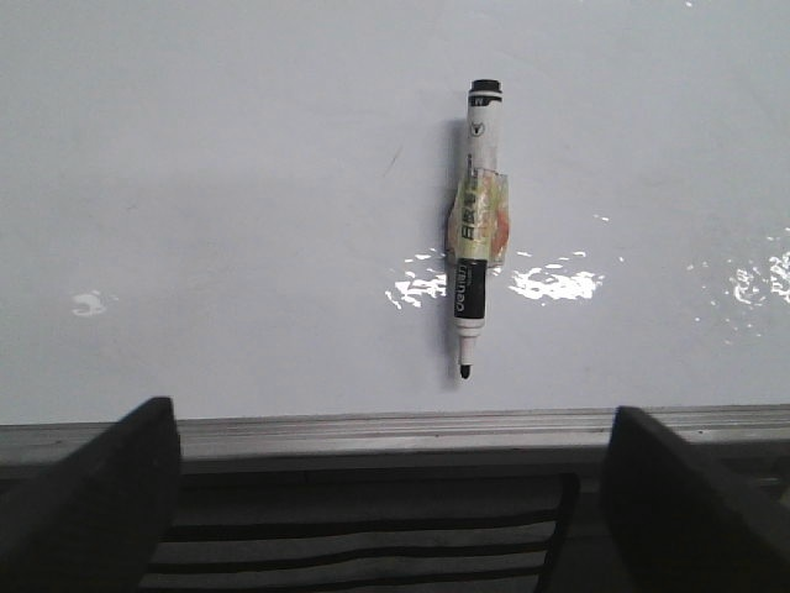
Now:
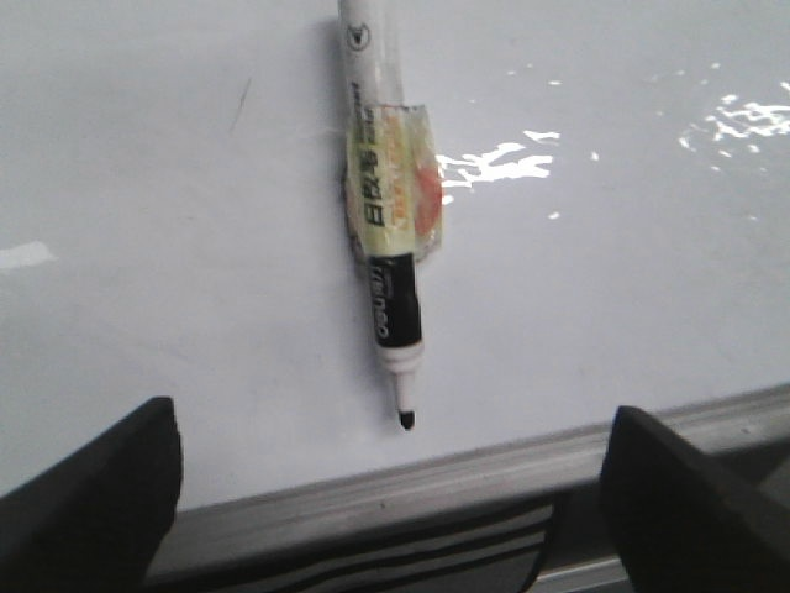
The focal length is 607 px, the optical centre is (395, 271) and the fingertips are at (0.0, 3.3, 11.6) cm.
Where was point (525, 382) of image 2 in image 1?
[546, 368]
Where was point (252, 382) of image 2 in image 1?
[365, 335]
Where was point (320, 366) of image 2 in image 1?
[410, 332]
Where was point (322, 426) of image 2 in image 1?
[404, 374]
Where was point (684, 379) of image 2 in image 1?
[659, 388]
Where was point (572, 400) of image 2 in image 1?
[577, 388]
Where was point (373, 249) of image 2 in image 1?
[463, 254]
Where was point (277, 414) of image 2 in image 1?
[376, 360]
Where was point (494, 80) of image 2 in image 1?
[552, 169]
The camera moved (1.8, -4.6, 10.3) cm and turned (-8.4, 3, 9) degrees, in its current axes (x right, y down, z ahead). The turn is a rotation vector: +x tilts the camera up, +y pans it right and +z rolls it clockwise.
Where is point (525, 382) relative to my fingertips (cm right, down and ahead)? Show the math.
Match in image 1: (546, 368)
Lens distortion: small
With the camera's turn undone = (546, 368) rotated by (8.4, -3, -9) degrees = (518, 256)
Shift in y = 256 − 382 = -126 px
Pixels from centre = 256 − 271 = -15 px
Depth = (focal length × move down − pixels from centre × move ahead) ÷ shift = (607 × (-4.6) − (-15) × 10.3) ÷ (-126) = (-2792.2 − (-154.5)) ÷ (-126) = -2637.7 ÷ (-126) = 20.9 cm
Right of the camera = (x − centre x) × depth ÷ focal length = (525 − 395) × 20.9 ÷ 607 = 4.5 cm
Down from the camera = (y − centre y) × depth ÷ focal length = (382 − 271) × 20.9 ÷ 607 = 3.8 cm
From the fingertips = (right, down, depth) − fingertips = (4.5, 3.8, 20.9) − (0.0, 3.3, 11.6) = (4.5, 0.5, 9.3) cm
Would closing now pinch that exact spot? no
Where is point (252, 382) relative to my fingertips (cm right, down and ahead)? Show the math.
Match in image 1: (365, 335)
Lens distortion: small
With the camera's turn undone = (365, 335) rotated by (8.4, -3, -9) degrees = (337, 253)
Shift in y = 253 − 382 = -129 px
Pixels from centre = 253 − 271 = -18 px
Depth = (focal length × move down − pixels from centre × move ahead) ÷ shift = (607 × (-4.6) − (-18) × 10.3) ÷ (-129) = (-2792.2 − (-185.4)) ÷ (-129) = -2606.8 ÷ (-129) = 20.2 cm
Right of the camera = (x − centre x) × depth ÷ focal length = (252 − 395) × 20.2 ÷ 607 = -4.8 cm
Down from the camera = (y − centre y) × depth ÷ focal length = (382 − 271) × 20.2 ÷ 607 = 3.7 cm
From the fingertips = (right, down, depth) − fingertips = (-4.8, 3.7, 20.2) − (0.0, 3.3, 11.6) = (-4.8, 0.4, 8.6) cm
Would closing now pinch that exact spot? no
